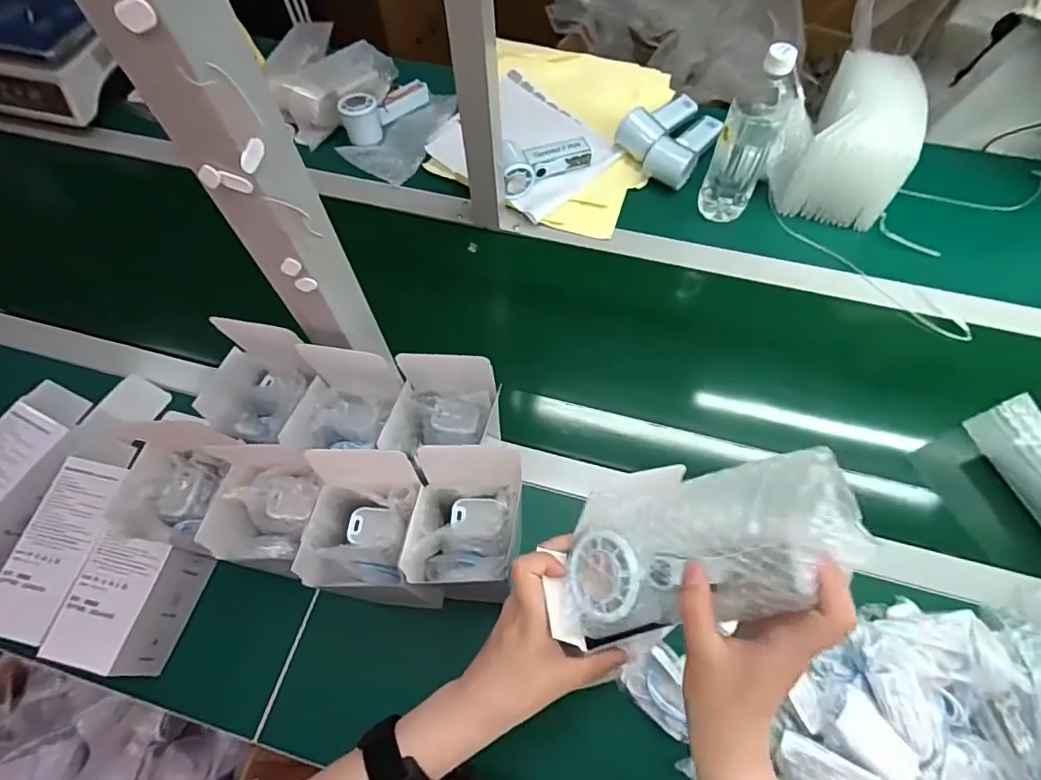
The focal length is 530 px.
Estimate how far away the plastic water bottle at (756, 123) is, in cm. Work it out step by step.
Edge pixels: (790, 43), (718, 223)
Actual span ≈ 24.6 cm
Span in the image = √((790 - 718)² + (223 - 43)²) = 194 px
Depth = focal length · actual span / span in the image = 530 · 24.6 / 194 = 67.2 cm
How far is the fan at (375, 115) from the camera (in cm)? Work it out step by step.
Edge pixels: (338, 112), (429, 94)
Actual span ≈ 14.4 cm
Span in the image = √((429 - 338)² + (112 - 94)²) = 93 px
Depth = focal length · actual span / span in the image = 530 · 14.4 / 93 = 82.1 cm
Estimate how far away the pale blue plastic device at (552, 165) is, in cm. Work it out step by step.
Edge pixels: (503, 168), (590, 164)
Actual span ≈ 12.4 cm
Span in the image = √((590 - 503)² + (168 - 164)²) = 87 px
Depth = focal length · actual span / span in the image = 530 · 12.4 / 87 = 75.5 cm
